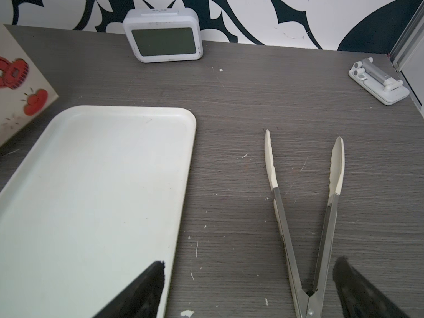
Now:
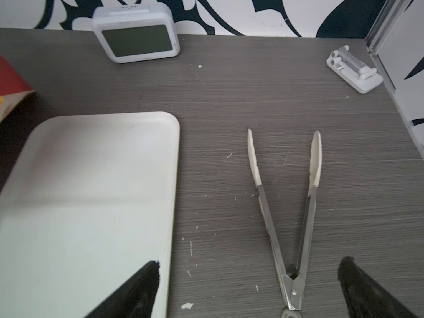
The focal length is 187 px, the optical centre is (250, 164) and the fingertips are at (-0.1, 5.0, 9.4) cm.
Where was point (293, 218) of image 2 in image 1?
[311, 227]
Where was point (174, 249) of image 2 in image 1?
[178, 248]
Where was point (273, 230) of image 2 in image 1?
[288, 236]
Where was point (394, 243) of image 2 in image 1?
out of view
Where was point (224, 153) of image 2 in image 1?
[239, 153]
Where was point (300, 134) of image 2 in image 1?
[319, 140]
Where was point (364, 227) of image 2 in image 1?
[392, 245]
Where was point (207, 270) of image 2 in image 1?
[212, 275]
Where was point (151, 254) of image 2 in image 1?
[154, 251]
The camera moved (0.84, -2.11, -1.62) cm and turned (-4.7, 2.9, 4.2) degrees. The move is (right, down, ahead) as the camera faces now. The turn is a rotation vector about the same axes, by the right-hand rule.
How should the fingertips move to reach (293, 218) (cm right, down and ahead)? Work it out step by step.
In image 1: (311, 227)
Lens distortion: small
Corrected for the turn = (311, 227) rotated by (4.7, -2.9, -4.2) degrees = (303, 205)
Disparity in y = 205 − 218 = -13 px
Pixels from centre = 205 − 164 = 41 px
Depth = (focal length × move down − pixels from centre × move ahead) ÷ disparity = (187 × (-2.11) − 41 × (-1.62)) ÷ (-13) = (-394.57 − (-66.42)) ÷ (-13) = -328.15 ÷ (-13) = 25.2 cm
Right of the camera ≈ 5.8 cm
Down from the camera ≈ 6.9 cm
From the fingertips = (right, down, depth) − fingertips = (5.8, 6.9, 25.2) − (-0.1, 5.0, 9.4) = (5.9, 1.9, 15.8) cm
Would the fingertips close on that exact spot? no
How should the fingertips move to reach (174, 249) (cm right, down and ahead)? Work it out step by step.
In image 1: (178, 248)
Lens distortion: small
Corrected for the turn = (178, 248) rotated by (4.7, -2.9, -4.2) degrees = (175, 237)
Disparity in y = 237 − 249 = -12 px
Pixels from centre = 237 − 164 = 73 px
Depth = (focal length × move down − pixels from centre × move ahead) ÷ disparity = (187 × (-2.11) − 73 × (-1.62)) ÷ (-12) = (-394.57 − (-118.26)) ÷ (-12) = -276.31 ÷ (-12) = 23.0 cm
Right of the camera ≈ -9.5 cm
Down from the camera ≈ 9.8 cm
From the fingertips = (right, down, depth) − fingertips = (-9.5, 9.8, 23.0) − (-0.1, 5.0, 9.4) = (-9.4, 4.8, 13.6) cm
Would the fingertips close on that exact spot? no
